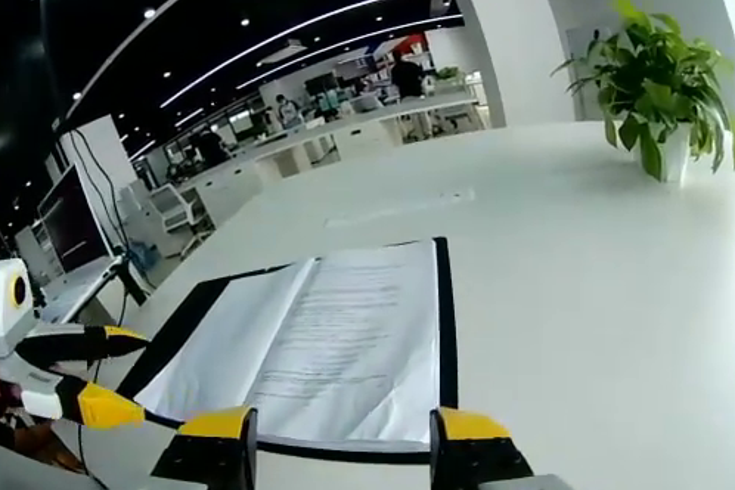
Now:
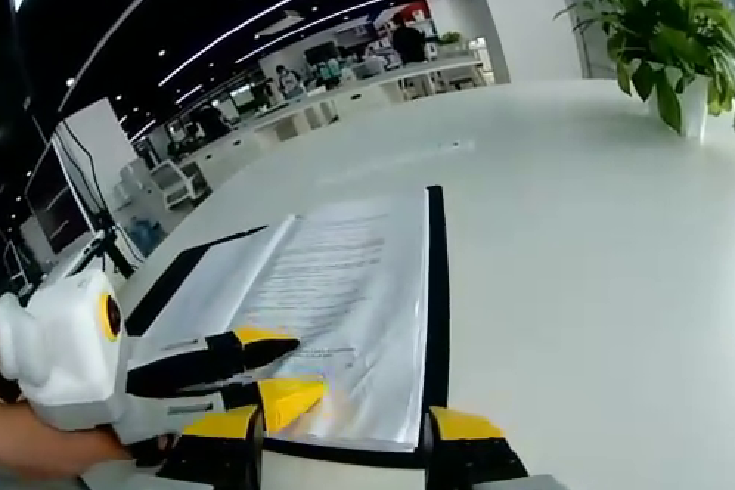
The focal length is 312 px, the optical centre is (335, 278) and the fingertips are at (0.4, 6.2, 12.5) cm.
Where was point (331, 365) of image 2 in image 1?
[362, 388]
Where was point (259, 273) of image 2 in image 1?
[289, 309]
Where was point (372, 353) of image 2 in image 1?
[397, 379]
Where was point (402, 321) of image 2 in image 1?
[420, 353]
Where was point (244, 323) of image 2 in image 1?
[280, 353]
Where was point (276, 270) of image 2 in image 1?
[304, 308]
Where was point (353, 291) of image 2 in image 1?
[376, 329]
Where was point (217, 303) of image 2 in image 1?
[250, 334]
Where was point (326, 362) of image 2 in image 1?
[358, 386]
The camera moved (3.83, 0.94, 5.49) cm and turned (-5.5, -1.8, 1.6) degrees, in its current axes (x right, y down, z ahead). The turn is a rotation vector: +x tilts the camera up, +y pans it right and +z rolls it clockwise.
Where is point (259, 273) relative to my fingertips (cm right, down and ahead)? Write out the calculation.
In image 1: (289, 309)
Lens distortion: small
Without the rotation = (289, 309) rotated by (5.5, 1.8, -1.6) degrees = (300, 280)
Disparity in x = 300 - 259 = 41 px
Pixels from centre = 300 - 335 = -35 px
Depth = (focal length * move right - pixels from centre * move ahead) / disparity = (312 * 3.83 - (-35) * 5.49) / 41 = (1194.96 - (-192.15)) / 41 = 1387.11 / 41 = 33.8 cm
Right of the camera: about -8.4 cm
Down from the camera: about -0.5 cm
From the fingertips = (right, down, depth) - fingertips = (-8.4, -0.5, 33.8) - (0.4, 6.2, 12.5) = (-8.8, -6.7, 21.3) cm
Between the fingers? no
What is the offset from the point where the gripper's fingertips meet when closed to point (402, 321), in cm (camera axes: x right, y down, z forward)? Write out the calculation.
In image 1: (420, 353)
Lens distortion: too large to triangulate
Depth by eye: about 21.0 cm
Right of the camera = (x - centre x) * depth / focal length = (402 - 335) * 21.0 / 312 = 4.5 cm
Down from the camera = (y - centre y) * depth / focal length = (321 - 278) * 21.0 / 312 = 2.9 cm
From the fingertips = (right, down, depth) - fingertips = (4.5, 2.9, 21.0) - (0.4, 6.2, 12.5) = (4.1, -3.3, 8.5) cm
Between the fingers? no
